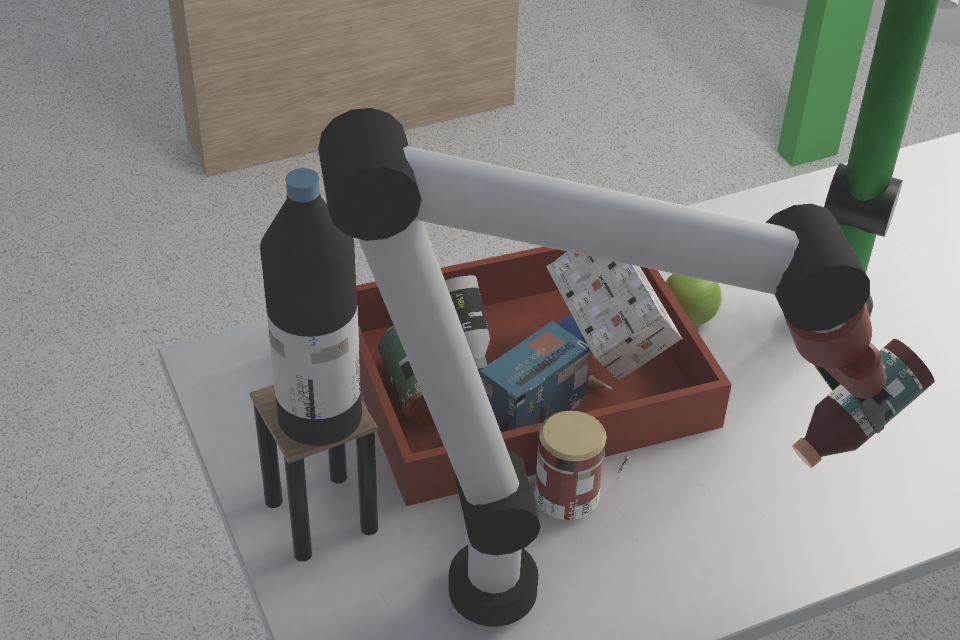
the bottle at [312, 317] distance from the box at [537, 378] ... 0.39 m
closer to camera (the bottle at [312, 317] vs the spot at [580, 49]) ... the bottle at [312, 317]
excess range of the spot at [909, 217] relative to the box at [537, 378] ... 0.39 m
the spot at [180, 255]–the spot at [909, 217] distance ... 1.71 m
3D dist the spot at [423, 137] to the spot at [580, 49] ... 0.57 m
